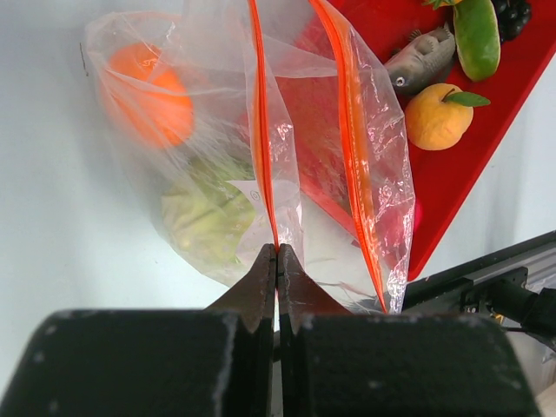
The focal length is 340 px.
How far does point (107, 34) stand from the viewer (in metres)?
0.273

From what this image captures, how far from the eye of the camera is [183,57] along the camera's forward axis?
0.292 meters

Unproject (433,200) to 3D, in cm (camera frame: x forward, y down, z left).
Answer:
(44.1, -1.4, -20.0)

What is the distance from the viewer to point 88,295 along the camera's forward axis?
31.0 cm

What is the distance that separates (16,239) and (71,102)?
12.1 centimetres

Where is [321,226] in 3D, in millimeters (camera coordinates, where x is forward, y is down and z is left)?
(421, 19, -51)

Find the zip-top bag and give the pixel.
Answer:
[218, 156]

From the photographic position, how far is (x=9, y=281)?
27.8 centimetres

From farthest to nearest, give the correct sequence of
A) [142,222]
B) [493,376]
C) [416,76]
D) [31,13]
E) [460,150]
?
[460,150]
[416,76]
[142,222]
[31,13]
[493,376]

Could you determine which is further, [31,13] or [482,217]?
[482,217]

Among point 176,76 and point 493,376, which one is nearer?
point 493,376

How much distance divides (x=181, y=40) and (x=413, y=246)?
0.345 m

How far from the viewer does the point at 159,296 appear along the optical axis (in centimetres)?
34.3

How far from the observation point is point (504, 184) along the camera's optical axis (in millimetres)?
601

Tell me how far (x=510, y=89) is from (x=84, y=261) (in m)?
0.555

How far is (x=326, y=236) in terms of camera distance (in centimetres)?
42.7

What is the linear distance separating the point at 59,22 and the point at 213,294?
0.280m

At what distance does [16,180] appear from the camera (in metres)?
0.267
